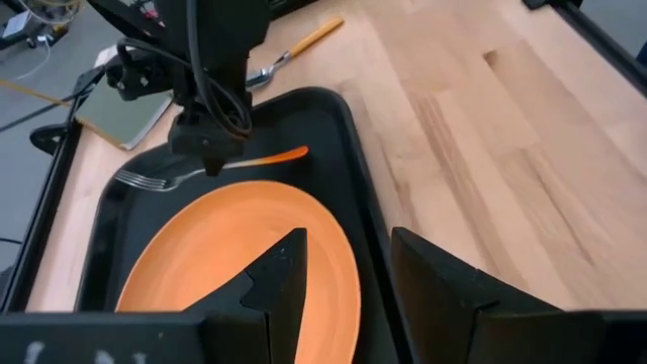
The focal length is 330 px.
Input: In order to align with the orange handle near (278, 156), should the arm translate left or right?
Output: left
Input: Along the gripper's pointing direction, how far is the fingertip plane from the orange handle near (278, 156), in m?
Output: 0.273 meters
